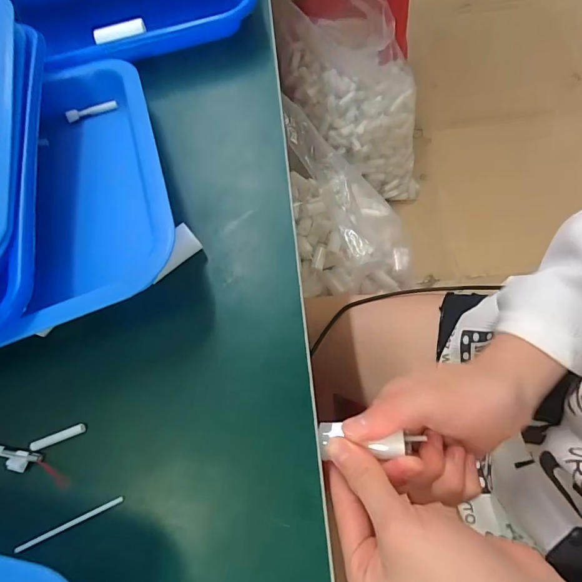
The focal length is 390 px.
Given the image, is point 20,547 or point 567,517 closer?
point 20,547

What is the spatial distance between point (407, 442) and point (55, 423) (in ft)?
0.668

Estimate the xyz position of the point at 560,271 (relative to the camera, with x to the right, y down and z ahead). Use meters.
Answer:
(0.167, -0.012, 0.241)

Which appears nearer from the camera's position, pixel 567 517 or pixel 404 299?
pixel 567 517

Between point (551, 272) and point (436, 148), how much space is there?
3.500 ft

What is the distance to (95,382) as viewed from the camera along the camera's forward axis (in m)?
0.235

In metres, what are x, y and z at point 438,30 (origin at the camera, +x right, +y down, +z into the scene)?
(0.487, -0.861, 1.284)

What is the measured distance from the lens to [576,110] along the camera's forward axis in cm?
119.5

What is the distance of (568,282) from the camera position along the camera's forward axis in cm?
23.6

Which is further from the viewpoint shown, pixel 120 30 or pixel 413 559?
pixel 120 30

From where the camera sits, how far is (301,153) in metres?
0.565

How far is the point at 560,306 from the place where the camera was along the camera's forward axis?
0.233 m

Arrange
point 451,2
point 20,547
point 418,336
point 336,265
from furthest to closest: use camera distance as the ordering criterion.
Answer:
point 451,2
point 336,265
point 418,336
point 20,547

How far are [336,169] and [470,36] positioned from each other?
3.766ft

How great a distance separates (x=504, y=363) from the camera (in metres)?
0.222

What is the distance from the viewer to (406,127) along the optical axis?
2.988 ft

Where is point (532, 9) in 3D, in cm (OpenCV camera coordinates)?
(84.0, -97.7, 134.6)

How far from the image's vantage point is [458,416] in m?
0.210

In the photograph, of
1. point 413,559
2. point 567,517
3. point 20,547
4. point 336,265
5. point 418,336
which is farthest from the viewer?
point 336,265

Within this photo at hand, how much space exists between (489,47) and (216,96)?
1460mm

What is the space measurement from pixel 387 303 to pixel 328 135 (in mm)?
583

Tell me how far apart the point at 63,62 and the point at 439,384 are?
1.150ft

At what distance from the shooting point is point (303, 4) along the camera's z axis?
2.897 feet
